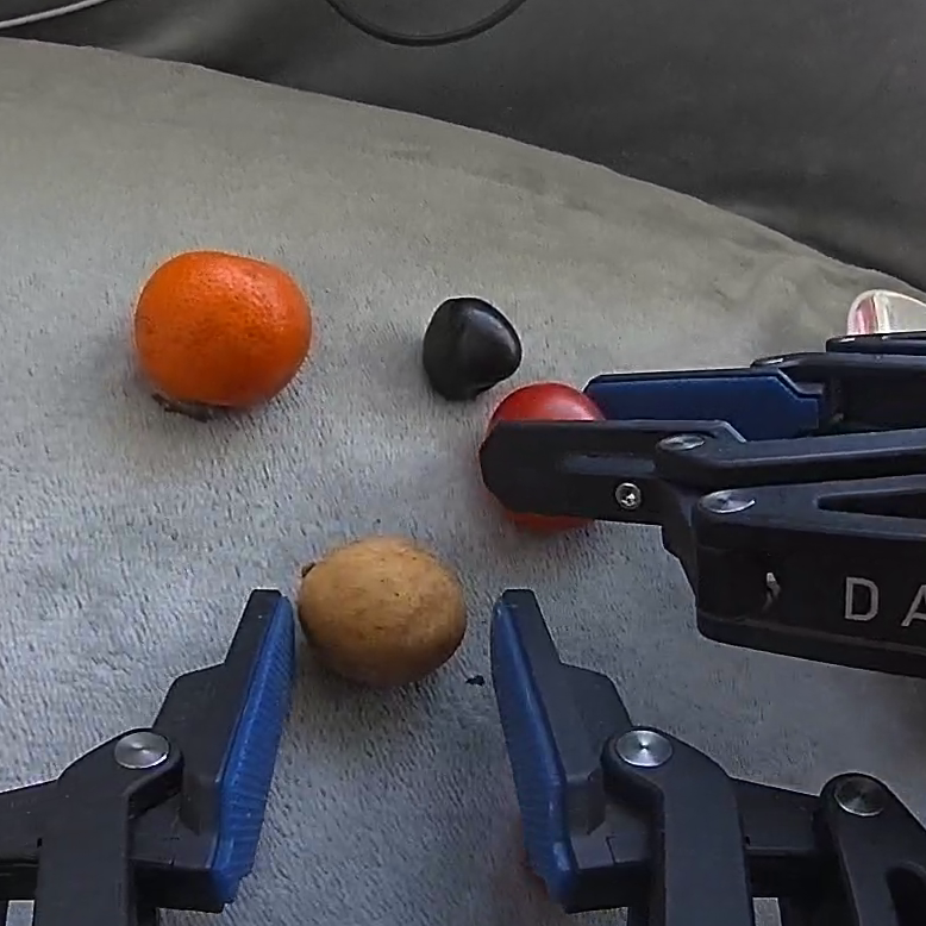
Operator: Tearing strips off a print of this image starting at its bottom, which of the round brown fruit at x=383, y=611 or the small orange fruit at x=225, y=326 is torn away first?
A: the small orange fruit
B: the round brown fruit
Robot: B: the round brown fruit
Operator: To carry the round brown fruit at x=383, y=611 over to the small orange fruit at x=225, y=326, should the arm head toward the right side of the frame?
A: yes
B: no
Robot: B: no
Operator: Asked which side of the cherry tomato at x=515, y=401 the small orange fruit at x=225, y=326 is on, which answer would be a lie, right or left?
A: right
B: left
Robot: A: right
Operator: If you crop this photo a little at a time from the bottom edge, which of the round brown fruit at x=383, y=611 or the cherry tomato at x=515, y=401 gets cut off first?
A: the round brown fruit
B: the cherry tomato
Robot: A: the round brown fruit
